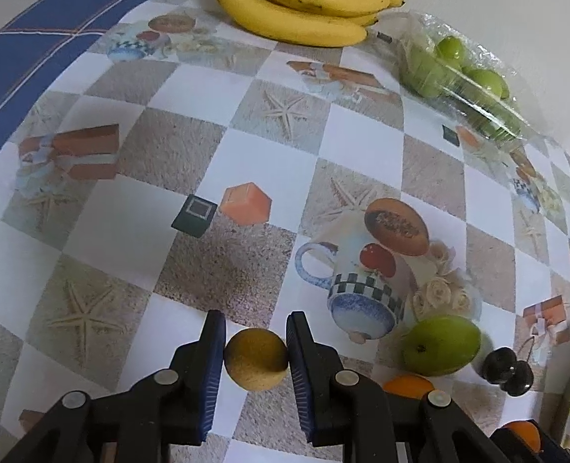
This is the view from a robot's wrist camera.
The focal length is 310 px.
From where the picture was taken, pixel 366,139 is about 228 mm away.
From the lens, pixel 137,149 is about 186 mm away.
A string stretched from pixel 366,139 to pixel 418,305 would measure 129 mm.
